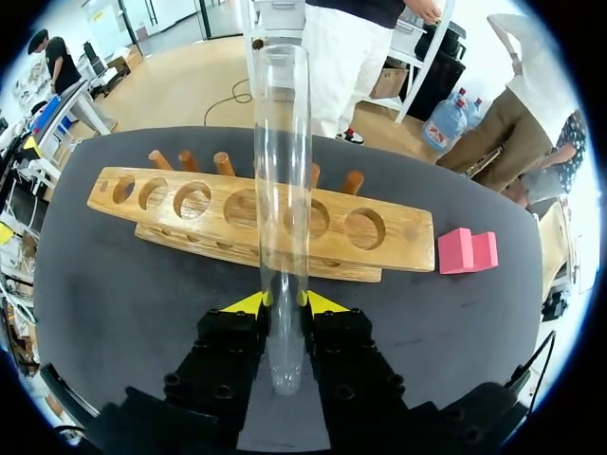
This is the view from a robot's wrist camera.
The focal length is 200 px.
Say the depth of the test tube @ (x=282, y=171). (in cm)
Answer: 7.0 cm, roughly.
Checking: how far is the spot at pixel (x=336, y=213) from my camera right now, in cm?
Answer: 9.4 cm or so.
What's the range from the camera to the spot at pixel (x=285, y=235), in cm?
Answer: It's roughly 7.7 cm from the lens.
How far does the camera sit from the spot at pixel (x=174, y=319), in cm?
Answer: Roughly 14.6 cm.
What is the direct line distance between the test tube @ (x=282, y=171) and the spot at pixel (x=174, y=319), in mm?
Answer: About 169 mm.
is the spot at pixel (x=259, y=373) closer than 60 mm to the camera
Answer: Nope.
